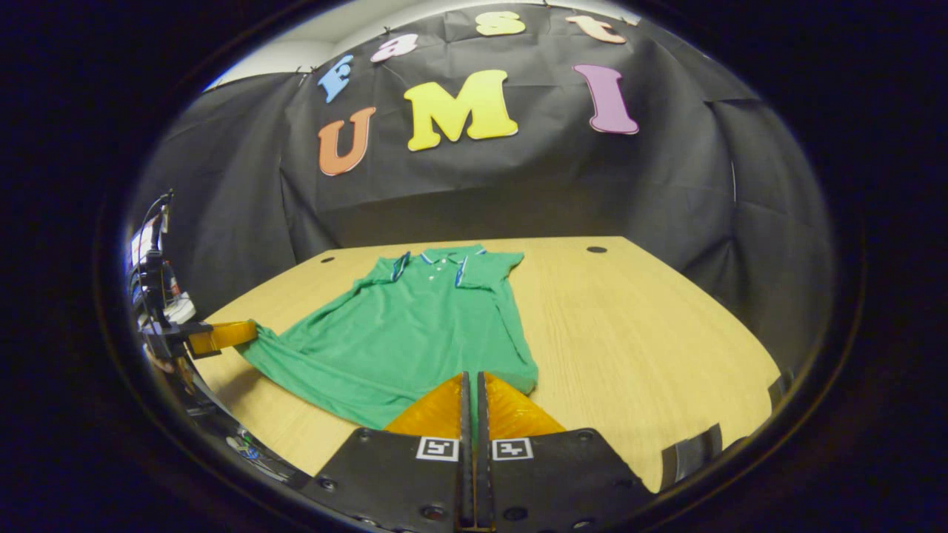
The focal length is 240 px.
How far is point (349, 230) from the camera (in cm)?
81.1
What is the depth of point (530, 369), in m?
0.231
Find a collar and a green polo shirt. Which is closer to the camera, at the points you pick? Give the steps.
Collar: pixel (432, 254), depth ≈ 61.4 cm
Green polo shirt: pixel (419, 326), depth ≈ 33.3 cm
Depths: 33.3 < 61.4
Closer: green polo shirt
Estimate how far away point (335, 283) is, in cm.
51.6
